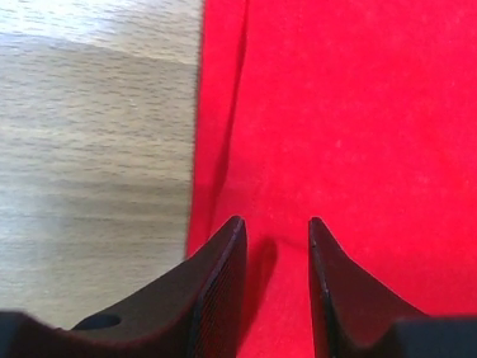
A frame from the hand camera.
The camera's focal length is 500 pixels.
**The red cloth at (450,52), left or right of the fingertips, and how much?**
6.8 cm right

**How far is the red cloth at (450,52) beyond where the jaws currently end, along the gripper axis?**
7.9 cm

